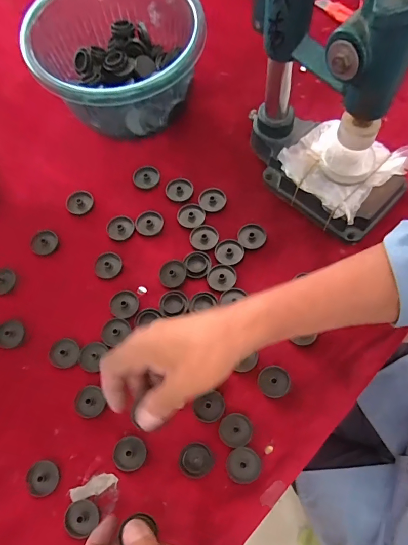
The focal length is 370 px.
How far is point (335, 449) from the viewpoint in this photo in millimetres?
448

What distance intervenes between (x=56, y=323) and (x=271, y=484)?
0.293 meters

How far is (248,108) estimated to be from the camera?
54.2 centimetres

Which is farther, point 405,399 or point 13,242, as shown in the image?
point 13,242

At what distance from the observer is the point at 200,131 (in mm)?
534

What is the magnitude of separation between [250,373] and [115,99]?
0.337 meters

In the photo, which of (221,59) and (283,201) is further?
(221,59)

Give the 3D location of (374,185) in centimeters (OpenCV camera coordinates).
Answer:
(19.8, -9.5, 43.6)

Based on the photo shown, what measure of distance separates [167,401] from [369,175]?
0.332 metres

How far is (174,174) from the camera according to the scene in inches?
19.91

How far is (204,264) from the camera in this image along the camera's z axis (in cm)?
43.6

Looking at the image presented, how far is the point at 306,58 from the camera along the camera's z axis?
39.0 centimetres

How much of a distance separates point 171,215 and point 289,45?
20.6cm

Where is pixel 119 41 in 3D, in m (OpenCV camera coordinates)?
(-0.112, -0.303, 0.577)

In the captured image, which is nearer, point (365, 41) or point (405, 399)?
point (365, 41)

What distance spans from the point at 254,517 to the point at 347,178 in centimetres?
37.0

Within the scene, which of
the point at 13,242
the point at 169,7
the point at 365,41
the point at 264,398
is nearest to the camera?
the point at 365,41

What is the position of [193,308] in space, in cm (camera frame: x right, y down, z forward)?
(-1.1, 4.5, 41.4)

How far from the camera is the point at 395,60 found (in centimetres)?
32.2

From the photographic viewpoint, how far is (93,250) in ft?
1.518

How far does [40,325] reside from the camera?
425 millimetres

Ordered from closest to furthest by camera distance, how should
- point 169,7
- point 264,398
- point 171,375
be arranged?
point 171,375
point 264,398
point 169,7

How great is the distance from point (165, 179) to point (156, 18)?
9.14 inches
